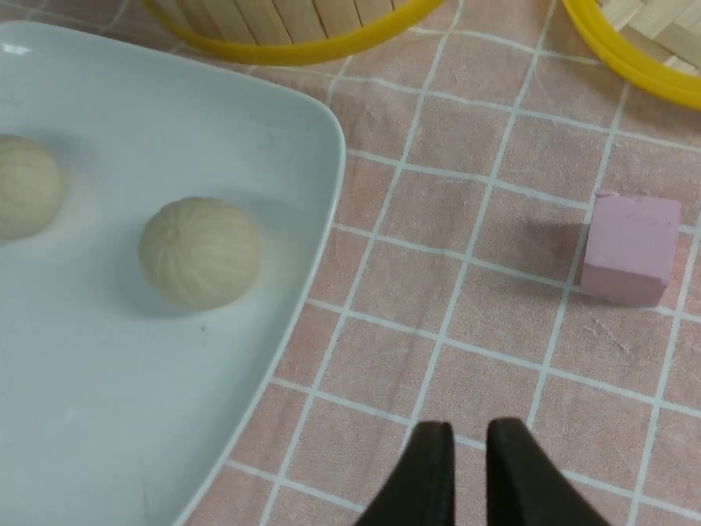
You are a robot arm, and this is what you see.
Operator: Planning a pinch grasp: is the cube narrower than the 6.9 centimetres finger gap? (yes/no)
Robot: yes
Operator: Checking: how far is the cube from my camera right now?
Robot: 28.1 centimetres
